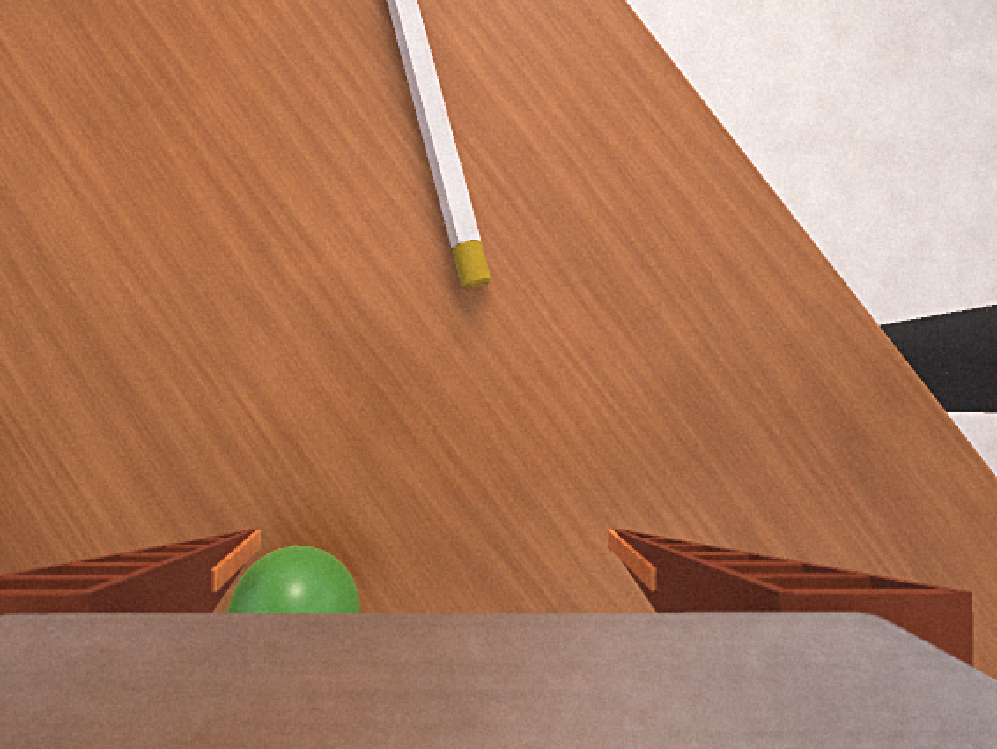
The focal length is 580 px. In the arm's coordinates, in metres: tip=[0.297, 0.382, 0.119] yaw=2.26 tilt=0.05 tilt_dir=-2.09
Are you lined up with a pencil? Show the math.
Pencil: at (432, 115)
Spot straight below the gripper: (435, 515)
Gap right in the picture ≈ -0.002 m
Gap up in the picture ≈ 0.136 m
Picture right, in the arm's axes = (cos(yaw), sin(yaw)) = (cos(2.26), sin(2.26)) = (-0.636, 0.772)
Picture up, in the arm's axes = (-sin(yaw), cos(yaw)) = (-0.772, -0.636)
Move = gap right · picture right + gap up · picture up = -0.002 · (-0.636, 0.772) + 0.136 · (-0.772, -0.636) = (-0.104, -0.088) m
New position = tip + move = (0.297, 0.382) + (-0.104, -0.088) = (0.193, 0.294) m
Length of the move = √((-0.104)² + (-0.088)²) = 0.136 m
Lined up (within 0.02 m)? 0.136 ≥ 0.02, so no
